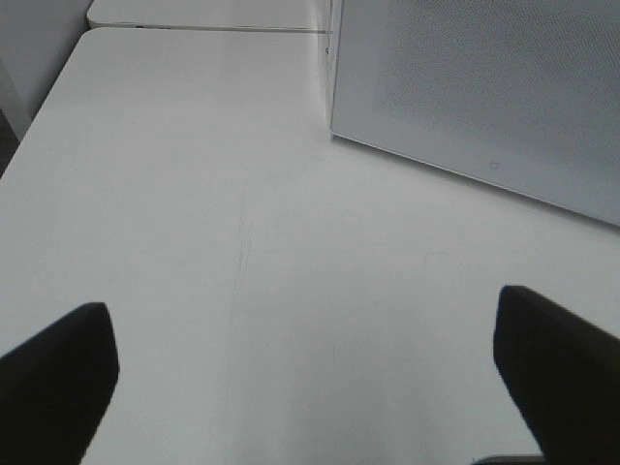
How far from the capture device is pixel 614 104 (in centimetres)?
38.1

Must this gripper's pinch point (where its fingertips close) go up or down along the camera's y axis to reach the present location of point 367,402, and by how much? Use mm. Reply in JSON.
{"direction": "down", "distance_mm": 111}

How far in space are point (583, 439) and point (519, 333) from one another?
0.084 feet

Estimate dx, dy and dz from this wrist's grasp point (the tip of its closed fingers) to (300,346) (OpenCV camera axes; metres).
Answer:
(-0.006, 0.077, 0.267)

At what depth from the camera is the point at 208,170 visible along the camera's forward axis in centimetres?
51.5

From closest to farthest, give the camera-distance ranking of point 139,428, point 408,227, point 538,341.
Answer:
1. point 538,341
2. point 139,428
3. point 408,227

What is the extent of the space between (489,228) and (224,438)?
308mm

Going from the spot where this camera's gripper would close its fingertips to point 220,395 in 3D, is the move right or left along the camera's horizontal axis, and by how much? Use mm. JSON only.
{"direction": "left", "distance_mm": 66}

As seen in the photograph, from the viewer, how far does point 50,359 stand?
9.3 cm

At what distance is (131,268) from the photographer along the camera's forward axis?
1.416 feet

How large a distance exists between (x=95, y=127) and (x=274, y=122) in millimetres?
206

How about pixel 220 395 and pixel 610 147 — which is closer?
pixel 220 395

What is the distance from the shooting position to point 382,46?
418 millimetres

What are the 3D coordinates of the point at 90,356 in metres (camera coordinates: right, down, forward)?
(-0.049, 0.032, 0.108)

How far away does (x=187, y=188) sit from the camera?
1.632 ft

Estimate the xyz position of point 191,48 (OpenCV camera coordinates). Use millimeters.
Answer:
(-163, -227, 671)

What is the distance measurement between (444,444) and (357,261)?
16.4 centimetres

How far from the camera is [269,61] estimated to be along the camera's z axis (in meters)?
0.66

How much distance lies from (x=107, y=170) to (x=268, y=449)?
33.0 centimetres

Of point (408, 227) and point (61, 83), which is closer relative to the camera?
point (408, 227)

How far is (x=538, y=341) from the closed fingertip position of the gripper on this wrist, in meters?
0.05

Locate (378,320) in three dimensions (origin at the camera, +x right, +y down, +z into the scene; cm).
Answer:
(5.9, 9.2, 40.5)

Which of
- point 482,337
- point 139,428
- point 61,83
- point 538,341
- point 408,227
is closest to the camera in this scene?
point 538,341

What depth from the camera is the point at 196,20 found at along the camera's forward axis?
2.368 ft

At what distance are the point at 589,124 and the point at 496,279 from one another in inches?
5.97

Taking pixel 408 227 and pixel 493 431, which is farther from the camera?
pixel 408 227

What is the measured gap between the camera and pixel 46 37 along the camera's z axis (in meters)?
0.60
